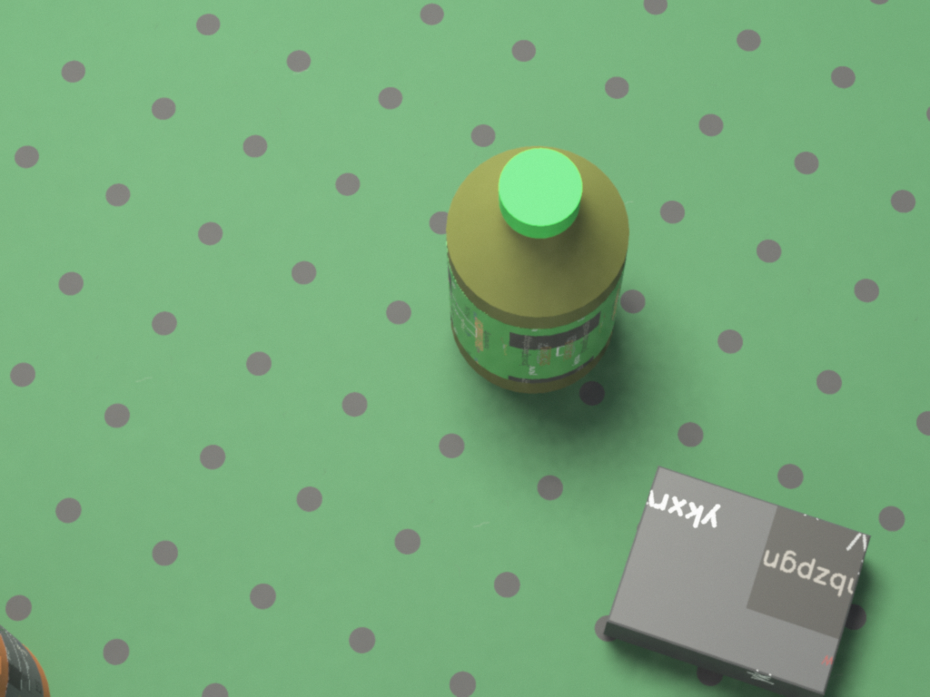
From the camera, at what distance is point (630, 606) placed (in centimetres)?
84.2

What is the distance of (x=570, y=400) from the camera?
899 mm

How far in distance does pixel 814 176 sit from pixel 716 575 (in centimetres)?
19.2

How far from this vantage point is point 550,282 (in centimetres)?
79.6

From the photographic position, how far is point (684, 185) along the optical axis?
3.045 ft

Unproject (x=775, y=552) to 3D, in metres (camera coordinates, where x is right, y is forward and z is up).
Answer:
(0.123, 0.848, -0.081)

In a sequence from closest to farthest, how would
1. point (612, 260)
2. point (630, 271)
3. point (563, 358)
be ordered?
point (612, 260) → point (563, 358) → point (630, 271)

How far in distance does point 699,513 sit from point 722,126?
0.184m

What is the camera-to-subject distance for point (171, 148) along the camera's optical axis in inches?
36.85

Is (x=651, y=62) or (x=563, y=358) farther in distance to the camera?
(x=651, y=62)

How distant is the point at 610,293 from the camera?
82.2cm

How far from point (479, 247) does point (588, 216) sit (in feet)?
0.140

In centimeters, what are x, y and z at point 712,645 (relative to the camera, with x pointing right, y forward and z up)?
(9.7, 83.7, -11.6)

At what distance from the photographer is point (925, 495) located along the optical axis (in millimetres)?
885

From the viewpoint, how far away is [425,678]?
864mm

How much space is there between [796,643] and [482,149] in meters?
0.256

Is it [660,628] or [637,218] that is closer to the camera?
[660,628]
